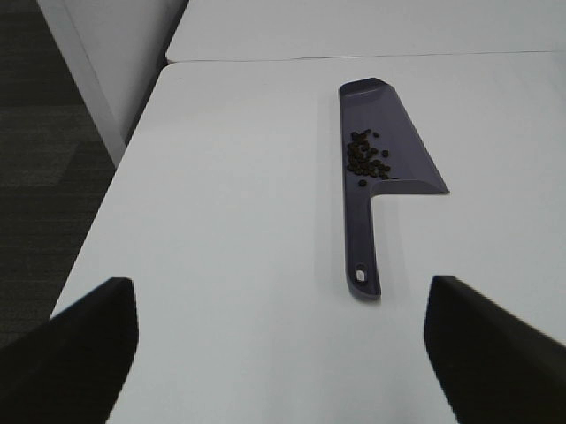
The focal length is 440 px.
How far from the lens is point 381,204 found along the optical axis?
0.481 m

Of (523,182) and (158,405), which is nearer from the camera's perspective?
(158,405)

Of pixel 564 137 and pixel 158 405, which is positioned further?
pixel 564 137

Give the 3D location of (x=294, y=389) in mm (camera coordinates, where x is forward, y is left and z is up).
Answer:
(355, -10, -159)

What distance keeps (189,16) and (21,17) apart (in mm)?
2178

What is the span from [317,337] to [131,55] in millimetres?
490

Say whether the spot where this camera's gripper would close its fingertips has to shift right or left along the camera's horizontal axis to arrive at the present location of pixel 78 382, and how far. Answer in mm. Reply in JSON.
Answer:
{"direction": "left", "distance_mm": 41}

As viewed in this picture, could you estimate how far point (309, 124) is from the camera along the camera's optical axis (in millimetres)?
583

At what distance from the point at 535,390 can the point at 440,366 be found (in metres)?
0.039

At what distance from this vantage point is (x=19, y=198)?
5.041 ft

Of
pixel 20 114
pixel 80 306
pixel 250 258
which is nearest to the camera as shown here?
pixel 80 306

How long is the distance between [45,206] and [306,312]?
1.382 meters

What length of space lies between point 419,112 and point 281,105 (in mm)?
187

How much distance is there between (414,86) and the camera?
626 mm

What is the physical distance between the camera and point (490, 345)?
9.0cm

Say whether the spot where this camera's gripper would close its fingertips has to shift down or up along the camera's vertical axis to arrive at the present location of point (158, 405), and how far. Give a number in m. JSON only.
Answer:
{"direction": "down", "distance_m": 0.138}

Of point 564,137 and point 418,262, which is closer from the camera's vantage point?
point 418,262

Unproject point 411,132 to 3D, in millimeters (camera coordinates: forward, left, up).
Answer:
(559, -166, 78)

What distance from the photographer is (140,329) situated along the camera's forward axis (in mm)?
397

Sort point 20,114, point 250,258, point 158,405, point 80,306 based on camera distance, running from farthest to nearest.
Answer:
point 20,114
point 250,258
point 158,405
point 80,306

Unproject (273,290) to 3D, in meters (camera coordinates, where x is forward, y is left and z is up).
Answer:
(0.418, 0.007, -0.093)

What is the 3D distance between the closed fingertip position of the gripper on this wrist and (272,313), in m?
0.292

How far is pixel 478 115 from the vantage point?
1.889ft

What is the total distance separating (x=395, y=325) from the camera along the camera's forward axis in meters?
0.387

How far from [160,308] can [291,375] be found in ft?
0.452

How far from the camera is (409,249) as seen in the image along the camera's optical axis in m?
0.440

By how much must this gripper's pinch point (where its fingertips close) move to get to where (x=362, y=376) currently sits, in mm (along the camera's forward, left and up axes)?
(238, -66, -119)
